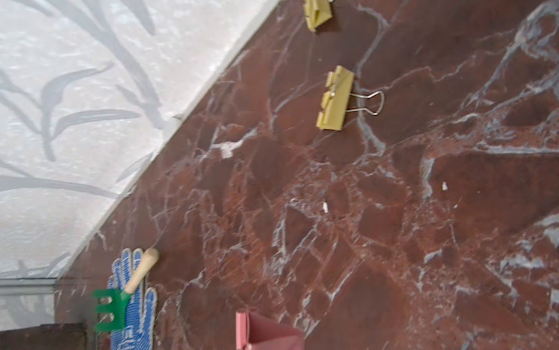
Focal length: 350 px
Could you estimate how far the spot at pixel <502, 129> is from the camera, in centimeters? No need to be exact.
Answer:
Depth: 26 centimeters.
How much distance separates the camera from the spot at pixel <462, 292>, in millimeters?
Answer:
Around 253 millimeters.
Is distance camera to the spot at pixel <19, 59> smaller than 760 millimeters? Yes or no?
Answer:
Yes.
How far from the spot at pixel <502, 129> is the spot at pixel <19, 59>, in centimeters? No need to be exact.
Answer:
approx 51 centimeters
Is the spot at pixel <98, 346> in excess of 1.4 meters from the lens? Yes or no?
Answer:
No.
